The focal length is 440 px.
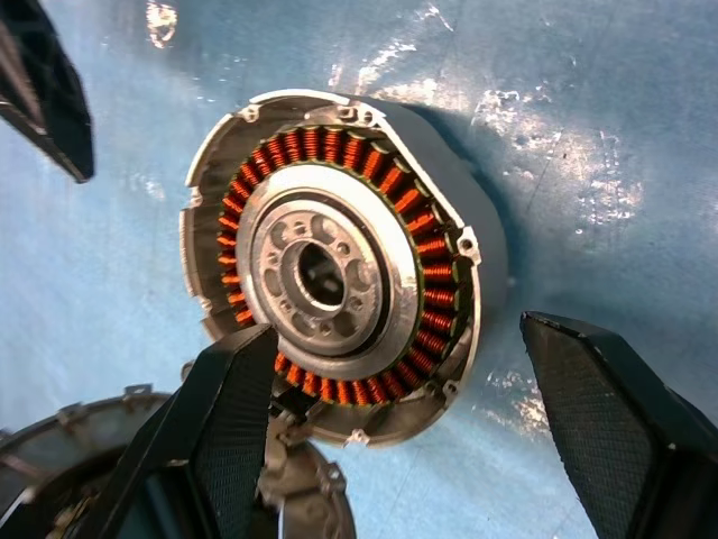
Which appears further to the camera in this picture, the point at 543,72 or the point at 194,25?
the point at 194,25

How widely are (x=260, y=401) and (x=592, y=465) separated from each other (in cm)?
6.3

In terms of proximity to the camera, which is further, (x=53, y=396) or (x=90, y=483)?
(x=53, y=396)

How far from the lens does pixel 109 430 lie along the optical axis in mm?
98

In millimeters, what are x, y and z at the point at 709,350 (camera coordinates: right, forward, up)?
(82, 102, -18)

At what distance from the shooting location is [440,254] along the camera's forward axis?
10.3 centimetres

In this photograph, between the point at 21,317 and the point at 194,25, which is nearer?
the point at 194,25

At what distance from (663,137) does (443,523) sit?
5.43 inches

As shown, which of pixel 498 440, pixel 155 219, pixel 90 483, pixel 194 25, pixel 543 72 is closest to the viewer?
pixel 90 483

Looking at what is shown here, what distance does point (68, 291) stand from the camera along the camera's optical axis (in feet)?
1.003

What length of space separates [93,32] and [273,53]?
123 mm

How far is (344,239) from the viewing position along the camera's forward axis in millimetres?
113

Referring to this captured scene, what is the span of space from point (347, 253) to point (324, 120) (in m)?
0.034

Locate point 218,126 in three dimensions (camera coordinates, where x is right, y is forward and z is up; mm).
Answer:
(-41, 128, 43)

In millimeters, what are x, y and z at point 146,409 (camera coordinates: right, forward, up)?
(-52, 106, -33)

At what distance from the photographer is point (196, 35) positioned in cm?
18.3

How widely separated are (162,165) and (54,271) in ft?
0.533

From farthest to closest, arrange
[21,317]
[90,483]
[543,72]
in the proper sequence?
[21,317] → [543,72] → [90,483]

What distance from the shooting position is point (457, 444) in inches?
5.63

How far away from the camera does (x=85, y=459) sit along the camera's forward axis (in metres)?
0.090

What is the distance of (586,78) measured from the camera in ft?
0.343

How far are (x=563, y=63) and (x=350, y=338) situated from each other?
0.087 meters

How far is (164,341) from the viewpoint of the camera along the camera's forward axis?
0.831ft
